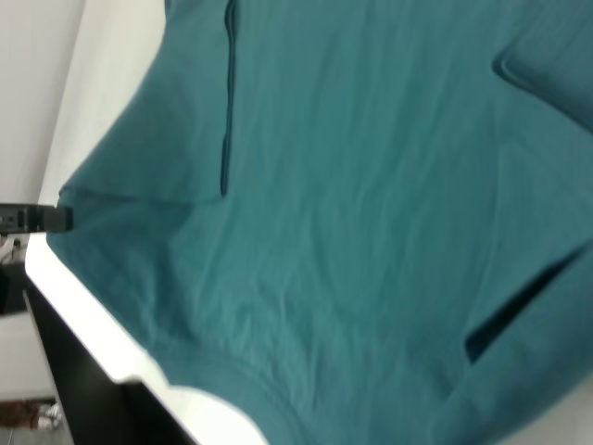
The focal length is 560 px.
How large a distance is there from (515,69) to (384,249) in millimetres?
108

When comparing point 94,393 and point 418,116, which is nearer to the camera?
point 418,116

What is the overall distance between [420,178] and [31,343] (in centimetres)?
95.7

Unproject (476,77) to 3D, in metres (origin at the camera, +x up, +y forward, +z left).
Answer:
(0.072, 0.277, -0.085)

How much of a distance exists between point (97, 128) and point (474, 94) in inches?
20.61

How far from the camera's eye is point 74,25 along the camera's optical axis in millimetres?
821

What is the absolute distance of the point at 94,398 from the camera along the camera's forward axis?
768 mm

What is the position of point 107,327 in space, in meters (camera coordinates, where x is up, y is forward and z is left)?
(-0.102, 0.558, 0.193)

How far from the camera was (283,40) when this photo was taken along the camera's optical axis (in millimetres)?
390

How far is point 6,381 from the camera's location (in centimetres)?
101.5

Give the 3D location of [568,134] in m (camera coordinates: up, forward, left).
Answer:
(0.037, 0.237, -0.111)

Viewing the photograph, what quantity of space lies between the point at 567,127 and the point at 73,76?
2.397ft

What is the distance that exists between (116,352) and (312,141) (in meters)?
0.305

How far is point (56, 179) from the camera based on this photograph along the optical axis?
77.7 centimetres

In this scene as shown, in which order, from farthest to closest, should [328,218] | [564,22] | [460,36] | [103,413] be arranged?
[103,413]
[328,218]
[460,36]
[564,22]

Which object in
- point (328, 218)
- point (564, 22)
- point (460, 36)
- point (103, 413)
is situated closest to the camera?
point (564, 22)

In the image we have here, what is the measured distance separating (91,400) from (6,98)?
43.3 centimetres

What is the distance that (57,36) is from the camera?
811mm

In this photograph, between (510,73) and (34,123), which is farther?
(34,123)

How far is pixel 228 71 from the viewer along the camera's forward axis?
43.3cm

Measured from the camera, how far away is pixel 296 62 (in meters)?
0.376

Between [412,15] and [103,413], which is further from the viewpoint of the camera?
[103,413]

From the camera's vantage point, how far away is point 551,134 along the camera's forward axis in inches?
9.56
